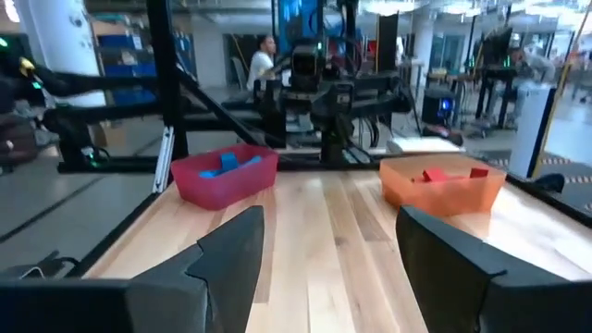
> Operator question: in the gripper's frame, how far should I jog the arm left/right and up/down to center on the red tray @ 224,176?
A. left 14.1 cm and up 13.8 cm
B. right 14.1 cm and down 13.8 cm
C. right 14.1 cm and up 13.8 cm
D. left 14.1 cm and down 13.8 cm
D
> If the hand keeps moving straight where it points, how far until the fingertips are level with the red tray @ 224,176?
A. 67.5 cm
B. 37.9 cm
B
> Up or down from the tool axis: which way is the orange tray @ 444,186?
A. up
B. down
B
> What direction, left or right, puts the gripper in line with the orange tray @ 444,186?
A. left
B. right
B
